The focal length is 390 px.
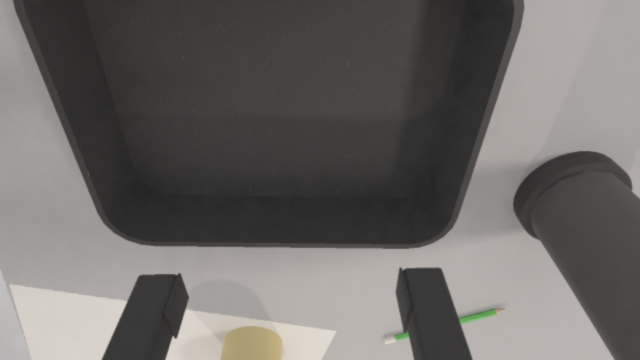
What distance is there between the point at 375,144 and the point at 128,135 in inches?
7.63

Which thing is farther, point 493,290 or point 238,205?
point 493,290

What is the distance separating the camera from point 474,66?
0.25 m

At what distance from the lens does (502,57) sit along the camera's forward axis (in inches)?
8.44

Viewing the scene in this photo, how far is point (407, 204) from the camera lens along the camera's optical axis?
337 mm

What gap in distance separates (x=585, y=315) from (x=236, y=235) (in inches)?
16.94

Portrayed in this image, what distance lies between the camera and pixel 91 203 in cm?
34.7

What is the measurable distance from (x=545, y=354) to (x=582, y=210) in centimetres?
32.5

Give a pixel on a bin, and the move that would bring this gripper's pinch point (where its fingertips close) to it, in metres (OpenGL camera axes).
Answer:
(275,114), offset (-0.024, 0.085, -0.162)

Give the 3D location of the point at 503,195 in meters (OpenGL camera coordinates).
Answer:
(0.165, -0.014, -0.351)

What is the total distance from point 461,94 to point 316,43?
106 millimetres

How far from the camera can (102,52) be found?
0.27 metres

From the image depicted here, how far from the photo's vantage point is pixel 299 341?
0.48 meters

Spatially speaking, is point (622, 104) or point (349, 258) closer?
point (622, 104)

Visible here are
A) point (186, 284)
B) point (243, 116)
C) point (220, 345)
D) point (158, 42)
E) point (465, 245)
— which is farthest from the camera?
point (220, 345)

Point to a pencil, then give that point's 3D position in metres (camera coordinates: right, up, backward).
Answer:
(463, 321), at (0.167, -0.165, -0.455)

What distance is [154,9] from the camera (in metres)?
0.25

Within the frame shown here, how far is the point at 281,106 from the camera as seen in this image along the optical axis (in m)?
0.29

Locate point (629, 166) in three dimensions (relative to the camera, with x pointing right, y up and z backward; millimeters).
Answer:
(265, 12, -334)
